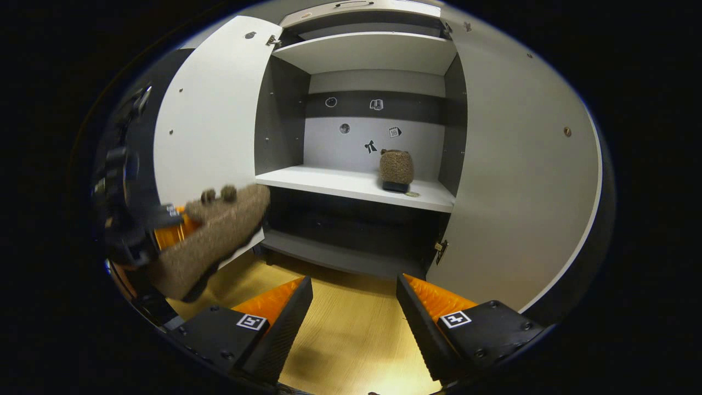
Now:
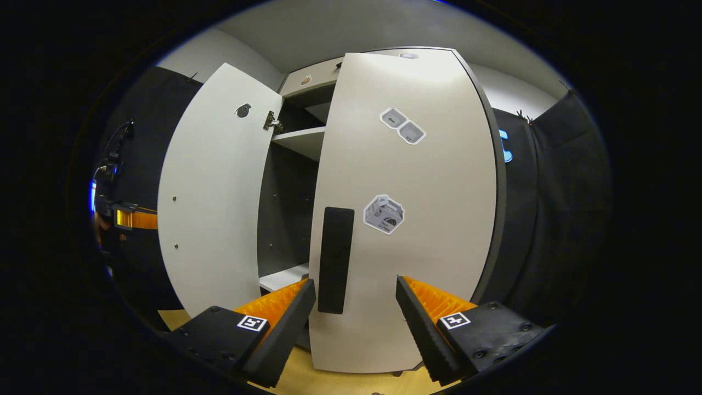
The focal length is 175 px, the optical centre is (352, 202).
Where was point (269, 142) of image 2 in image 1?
[269, 54]
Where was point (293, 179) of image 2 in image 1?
[287, 85]
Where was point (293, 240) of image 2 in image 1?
[288, 140]
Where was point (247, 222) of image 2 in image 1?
[246, 116]
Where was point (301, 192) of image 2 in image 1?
[295, 97]
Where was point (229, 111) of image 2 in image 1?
[237, 33]
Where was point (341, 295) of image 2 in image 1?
moved
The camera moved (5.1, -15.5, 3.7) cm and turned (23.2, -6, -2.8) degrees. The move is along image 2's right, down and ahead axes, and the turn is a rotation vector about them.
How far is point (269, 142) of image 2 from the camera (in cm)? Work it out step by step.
In image 1: (269, 54)
Lens distortion: too large to triangulate
Depth ≈ 42.1 cm
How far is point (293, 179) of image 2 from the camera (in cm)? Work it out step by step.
In image 1: (287, 85)
Lens distortion: too large to triangulate
Depth ≈ 54.5 cm
